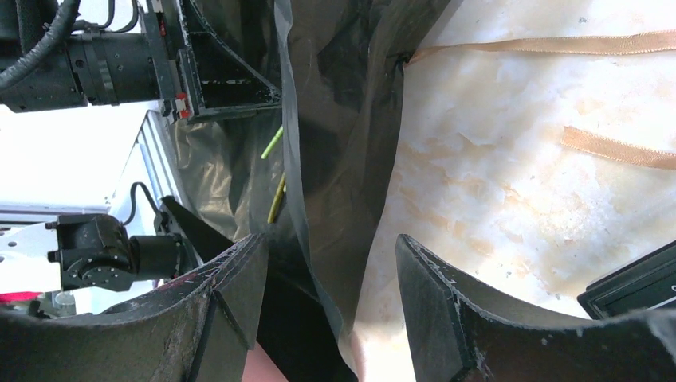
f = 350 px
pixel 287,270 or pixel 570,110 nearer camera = pixel 570,110
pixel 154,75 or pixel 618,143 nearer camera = pixel 618,143
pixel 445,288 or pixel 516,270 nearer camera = pixel 445,288
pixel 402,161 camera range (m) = 0.272
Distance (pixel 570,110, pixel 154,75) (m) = 0.306
